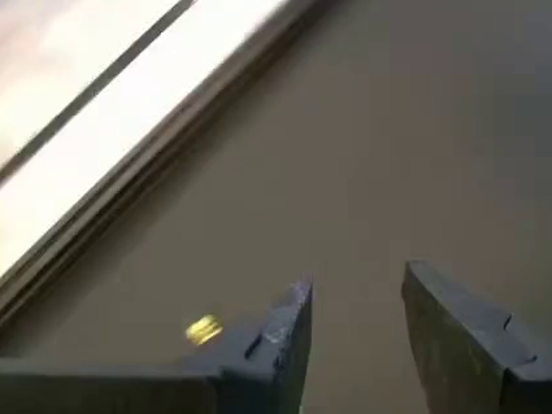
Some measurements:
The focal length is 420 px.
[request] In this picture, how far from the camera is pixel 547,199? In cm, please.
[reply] roughly 23.3 centimetres
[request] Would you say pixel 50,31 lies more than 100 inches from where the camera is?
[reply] no
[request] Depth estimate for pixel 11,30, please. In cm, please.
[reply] roughly 191.8 centimetres
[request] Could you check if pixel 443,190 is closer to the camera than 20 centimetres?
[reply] no
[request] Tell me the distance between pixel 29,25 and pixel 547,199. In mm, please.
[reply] roughly 2219 millimetres
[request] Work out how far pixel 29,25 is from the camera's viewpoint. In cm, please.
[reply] roughly 190.7 centimetres
